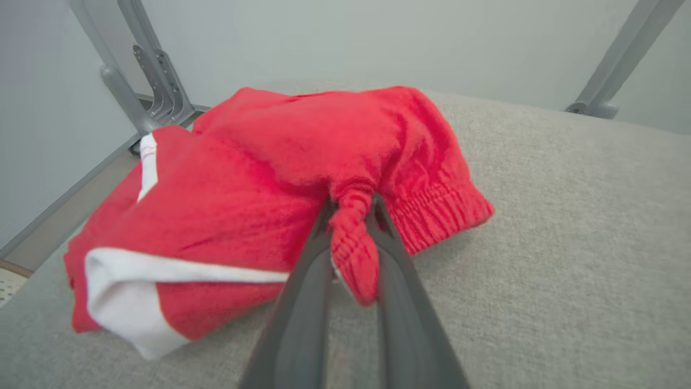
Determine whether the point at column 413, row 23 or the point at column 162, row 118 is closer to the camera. the point at column 413, row 23
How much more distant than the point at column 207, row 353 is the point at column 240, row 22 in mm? 457 mm
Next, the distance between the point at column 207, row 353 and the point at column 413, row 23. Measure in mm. 560 mm
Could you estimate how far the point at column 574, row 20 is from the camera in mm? 411 mm
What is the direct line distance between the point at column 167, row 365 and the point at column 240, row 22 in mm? 651 mm
